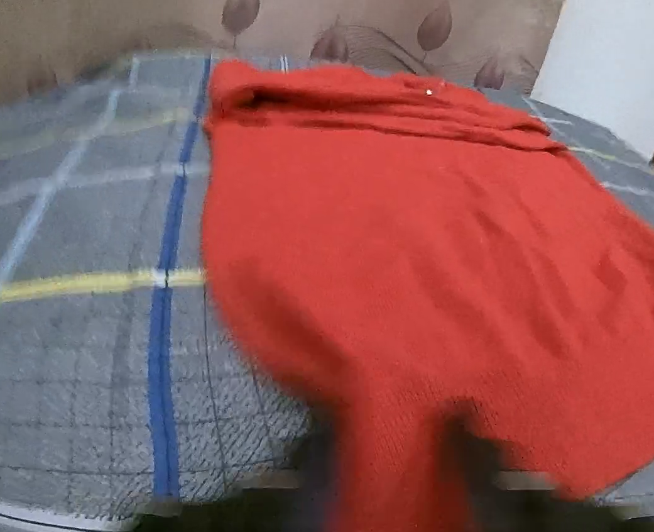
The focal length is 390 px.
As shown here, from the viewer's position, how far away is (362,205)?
223 mm

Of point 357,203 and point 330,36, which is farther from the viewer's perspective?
point 330,36

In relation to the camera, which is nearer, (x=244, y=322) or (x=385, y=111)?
(x=244, y=322)

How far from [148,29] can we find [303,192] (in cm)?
43.9

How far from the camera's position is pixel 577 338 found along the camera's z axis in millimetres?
154

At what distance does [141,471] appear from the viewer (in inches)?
3.93

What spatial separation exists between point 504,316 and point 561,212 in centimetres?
15.5

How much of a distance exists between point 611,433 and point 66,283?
252 mm

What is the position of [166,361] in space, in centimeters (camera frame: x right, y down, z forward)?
(-6.1, 3.4, 13.3)

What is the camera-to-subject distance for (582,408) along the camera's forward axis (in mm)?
125

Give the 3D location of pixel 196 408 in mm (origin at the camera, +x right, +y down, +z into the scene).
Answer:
(-46, 47, 121)

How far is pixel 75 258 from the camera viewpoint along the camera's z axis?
171mm

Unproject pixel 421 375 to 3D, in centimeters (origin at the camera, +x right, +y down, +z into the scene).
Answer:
(3.4, 3.9, 13.3)

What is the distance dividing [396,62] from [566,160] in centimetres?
31.0

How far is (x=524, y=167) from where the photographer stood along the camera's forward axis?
32.3 cm

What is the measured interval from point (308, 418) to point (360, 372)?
24mm

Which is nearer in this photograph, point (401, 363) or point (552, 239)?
point (401, 363)

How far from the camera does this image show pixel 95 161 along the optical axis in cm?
25.2

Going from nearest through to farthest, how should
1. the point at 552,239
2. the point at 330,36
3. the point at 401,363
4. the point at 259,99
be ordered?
the point at 401,363 → the point at 552,239 → the point at 259,99 → the point at 330,36

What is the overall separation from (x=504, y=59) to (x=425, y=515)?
693mm

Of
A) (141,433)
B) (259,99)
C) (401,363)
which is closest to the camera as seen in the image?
(141,433)

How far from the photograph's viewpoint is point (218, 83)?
0.345 meters

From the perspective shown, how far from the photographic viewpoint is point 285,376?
0.443 ft
